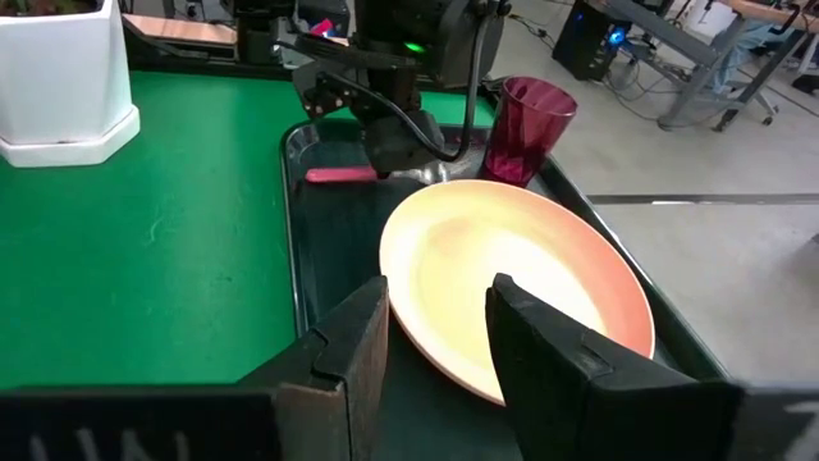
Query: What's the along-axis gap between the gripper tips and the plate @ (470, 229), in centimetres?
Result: Approx. 31.2 cm.
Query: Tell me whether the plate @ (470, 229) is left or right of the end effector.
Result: Confirmed: right.
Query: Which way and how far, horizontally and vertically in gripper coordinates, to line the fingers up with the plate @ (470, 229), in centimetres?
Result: Shift 5.3 cm to the right and 9.5 cm down.
